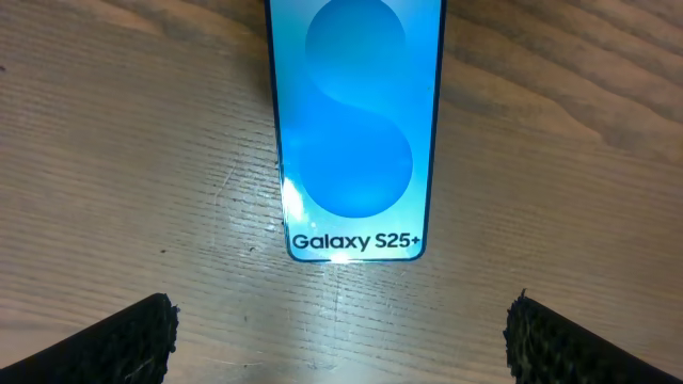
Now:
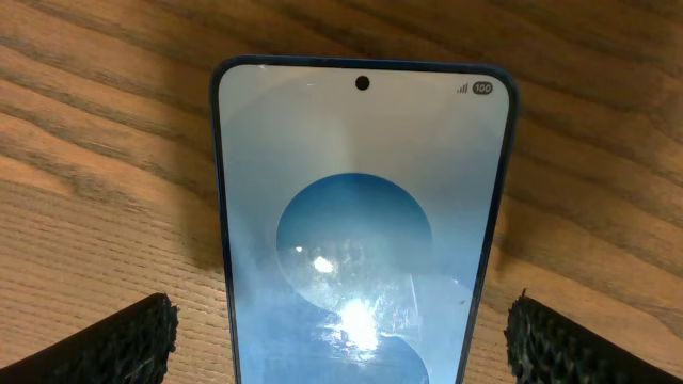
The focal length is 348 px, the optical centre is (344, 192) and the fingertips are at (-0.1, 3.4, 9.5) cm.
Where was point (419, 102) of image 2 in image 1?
out of view
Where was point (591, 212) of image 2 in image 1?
[508, 24]
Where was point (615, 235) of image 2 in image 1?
[525, 40]
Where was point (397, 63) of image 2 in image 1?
out of view
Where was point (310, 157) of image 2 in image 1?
out of view
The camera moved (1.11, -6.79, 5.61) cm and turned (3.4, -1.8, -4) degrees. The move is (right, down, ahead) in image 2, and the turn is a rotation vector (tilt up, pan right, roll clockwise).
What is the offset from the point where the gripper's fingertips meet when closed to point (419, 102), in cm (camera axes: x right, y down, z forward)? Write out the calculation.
In image 1: out of view, so can't triangulate
Estimated depth ≈ 8.6 cm
Right of the camera = (x - centre x) · depth / focal length = (419 - 344) · 8.6 / 348 = 1.9 cm
Down from the camera = (y - centre y) · depth / focal length = (102 - 192) · 8.6 / 348 = -2.2 cm
From the fingertips = (right, down, depth) - fingertips = (1.9, -2.2, 8.6) - (-0.1, 3.4, 9.5) = (2.0, -5.6, -0.9) cm
Between the fingers? no
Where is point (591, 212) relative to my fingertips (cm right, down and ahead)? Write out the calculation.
In image 1: (508, 24)
Lens distortion: small
With the camera's turn undone = (508, 24) rotated by (-3.4, 1.8, 4) degrees = (528, 58)
Shift in y = 58 - 212 = -154 px
Pixels from centre = 58 - 192 = -134 px
Depth = (focal length · move down - pixels from centre · move ahead) / shift = (348 · (-6.79) - (-134) · 5.61) / (-154) = (-2362.92 - (-751.74)) / (-154) = -1611.18 / (-154) = 10.5 cm
Right of the camera = (x - centre x) · depth / focal length = (591 - 344) · 10.5 / 348 = 7.5 cm
Down from the camera = (y - centre y) · depth / focal length = (212 - 192) · 10.5 / 348 = 0.6 cm
From the fingertips = (right, down, depth) - fingertips = (7.5, 0.6, 10.5) - (-0.1, 3.4, 9.5) = (7.6, -2.8, 1.0) cm
Between the fingers? no
